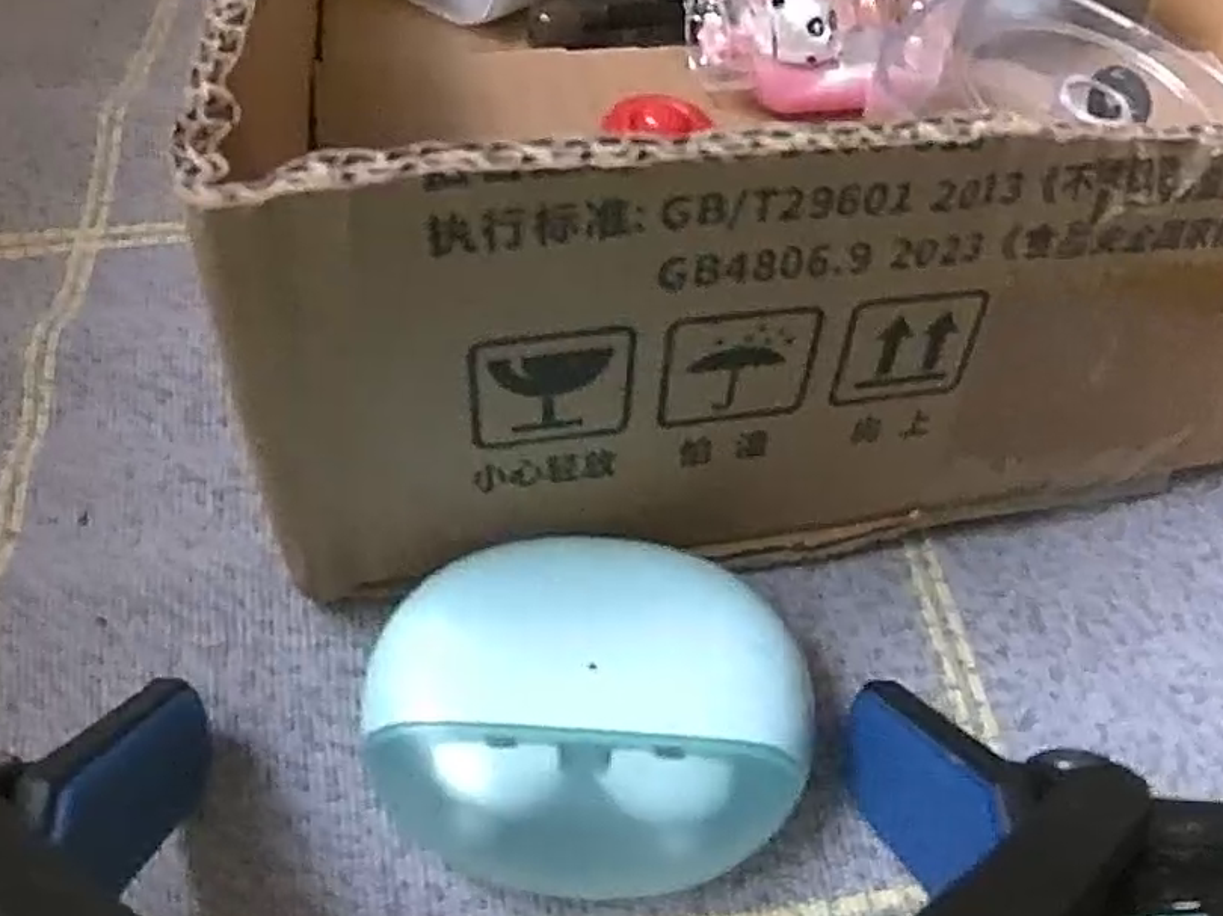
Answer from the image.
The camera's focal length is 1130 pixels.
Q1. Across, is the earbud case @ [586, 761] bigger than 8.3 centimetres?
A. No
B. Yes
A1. A

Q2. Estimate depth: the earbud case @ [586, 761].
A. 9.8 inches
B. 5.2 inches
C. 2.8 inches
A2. B

